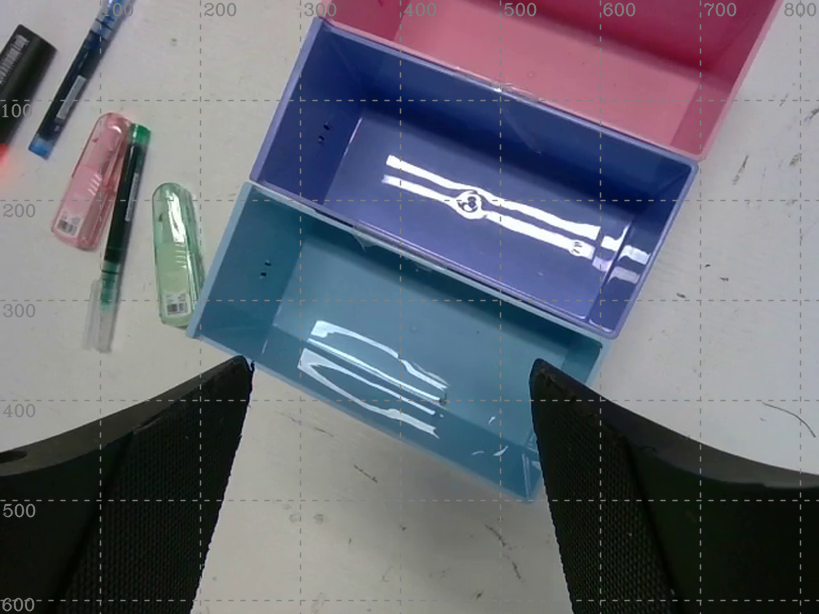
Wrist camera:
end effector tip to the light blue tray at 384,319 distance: 0.133 m.
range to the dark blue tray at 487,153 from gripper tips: 0.163 m.
